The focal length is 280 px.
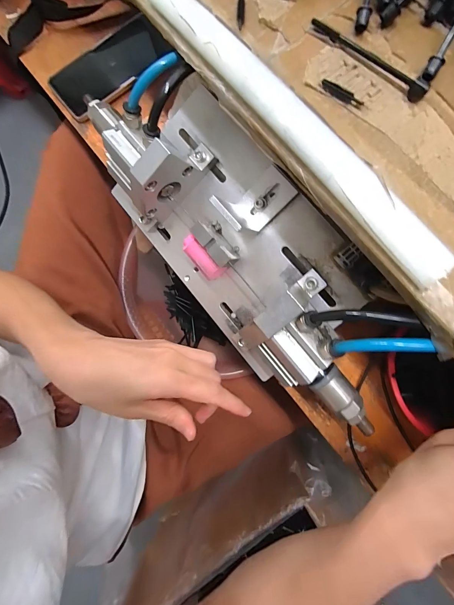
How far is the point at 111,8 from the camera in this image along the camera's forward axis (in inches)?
14.33

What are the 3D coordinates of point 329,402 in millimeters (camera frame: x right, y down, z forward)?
(88, 81, 238)

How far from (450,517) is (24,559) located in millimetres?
270

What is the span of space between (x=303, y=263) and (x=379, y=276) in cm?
7.1

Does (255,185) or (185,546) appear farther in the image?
(185,546)

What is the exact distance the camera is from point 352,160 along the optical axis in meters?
0.158

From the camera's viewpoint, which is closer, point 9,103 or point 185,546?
point 185,546

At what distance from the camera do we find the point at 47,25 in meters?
0.369

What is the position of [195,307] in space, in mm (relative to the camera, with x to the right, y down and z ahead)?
(-56, 2, 575)

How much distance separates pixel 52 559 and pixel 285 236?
0.296 m

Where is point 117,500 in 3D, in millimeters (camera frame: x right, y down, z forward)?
(-122, 224, 377)

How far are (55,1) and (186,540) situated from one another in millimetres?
962

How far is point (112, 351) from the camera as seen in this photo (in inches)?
9.50

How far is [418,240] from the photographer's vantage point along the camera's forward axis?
15.2 cm

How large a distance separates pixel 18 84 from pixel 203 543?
1.803 m

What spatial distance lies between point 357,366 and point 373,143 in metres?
0.225

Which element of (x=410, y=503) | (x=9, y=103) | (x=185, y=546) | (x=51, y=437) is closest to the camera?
(x=410, y=503)

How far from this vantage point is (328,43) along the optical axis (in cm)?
17.4

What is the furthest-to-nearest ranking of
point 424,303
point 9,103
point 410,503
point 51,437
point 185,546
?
point 9,103 > point 185,546 > point 51,437 > point 410,503 > point 424,303

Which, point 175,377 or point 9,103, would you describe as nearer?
point 175,377

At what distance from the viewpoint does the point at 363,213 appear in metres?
0.158

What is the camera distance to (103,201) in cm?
47.1

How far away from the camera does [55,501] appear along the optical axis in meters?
0.245
